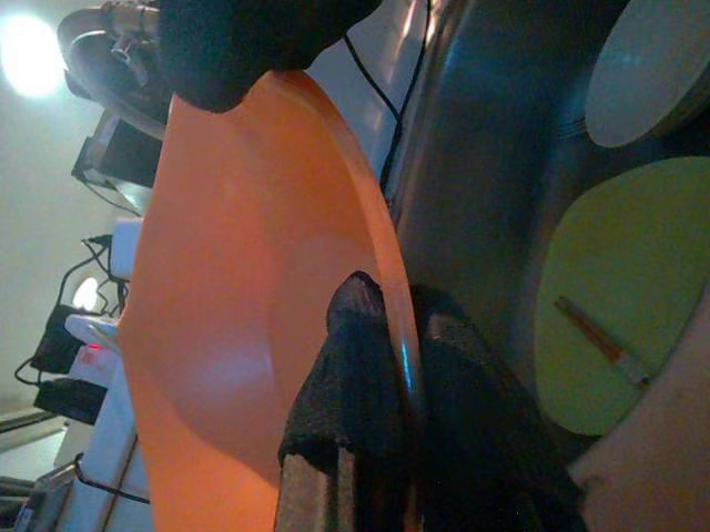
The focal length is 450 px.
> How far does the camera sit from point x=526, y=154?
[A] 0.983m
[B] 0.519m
[B]
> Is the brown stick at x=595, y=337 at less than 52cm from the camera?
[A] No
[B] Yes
[B]
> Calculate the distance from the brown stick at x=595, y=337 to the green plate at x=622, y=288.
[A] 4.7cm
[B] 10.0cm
[A]
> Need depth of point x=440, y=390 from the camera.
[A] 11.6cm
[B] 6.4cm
[B]
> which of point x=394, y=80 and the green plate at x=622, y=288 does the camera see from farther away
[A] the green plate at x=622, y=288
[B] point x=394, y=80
[B]
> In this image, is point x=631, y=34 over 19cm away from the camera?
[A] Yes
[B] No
[A]
